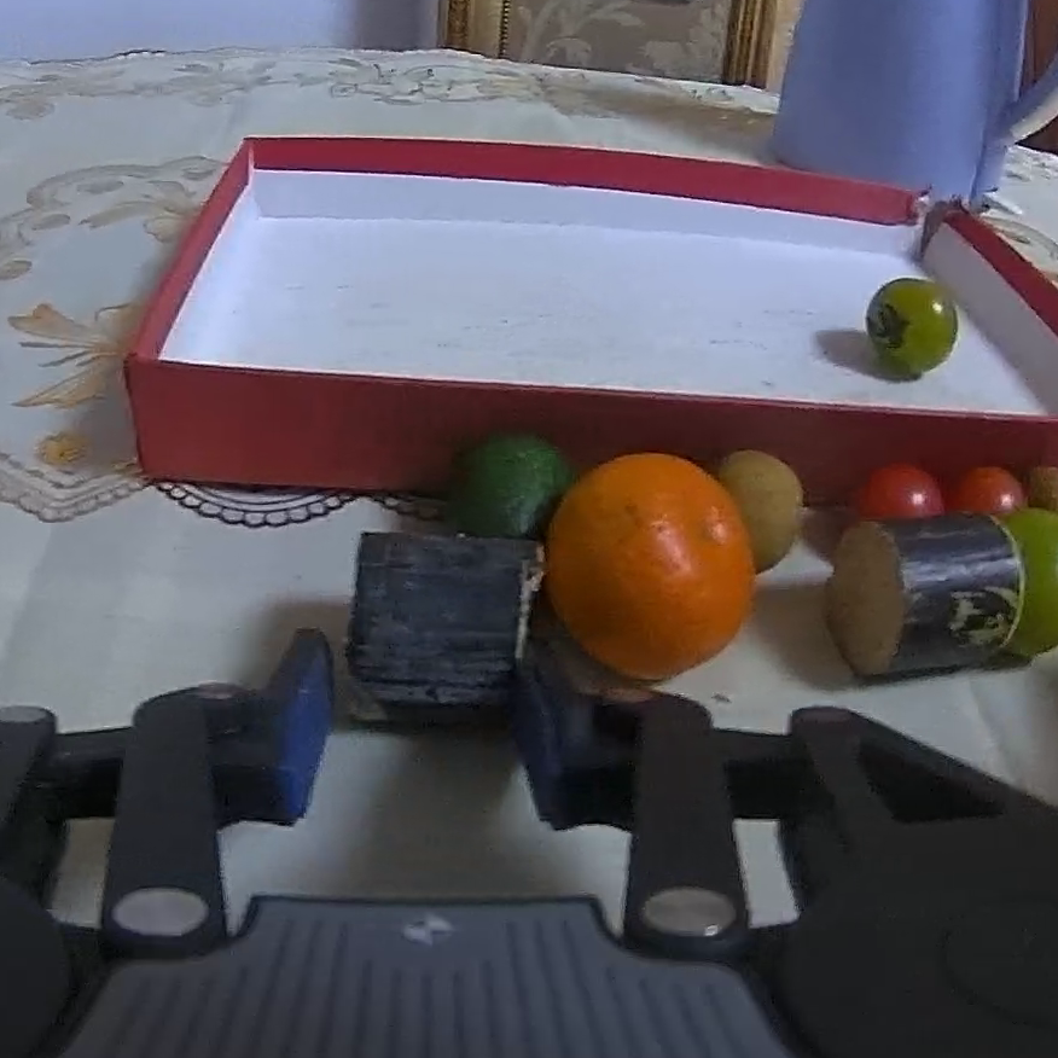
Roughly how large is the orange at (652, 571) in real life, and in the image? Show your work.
Real size ~ 4.2 cm
Edges: (600, 467), (698, 663)
Size in the image = sqrt((698 - 600)**2 + (663 - 467)**2) = 219 px
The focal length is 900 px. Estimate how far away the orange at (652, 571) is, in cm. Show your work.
Distance from the camera = focal length * real size / size in the image = 900 * 4.2 / 219 = 17.3 cm
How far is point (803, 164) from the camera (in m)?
0.49
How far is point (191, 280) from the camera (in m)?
0.26
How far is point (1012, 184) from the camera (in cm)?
55.4
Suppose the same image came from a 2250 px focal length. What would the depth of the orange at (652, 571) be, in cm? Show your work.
Distance from the camera = focal length * real size / size in the image = 2250 * 4.2 / 219 = 43.2 cm
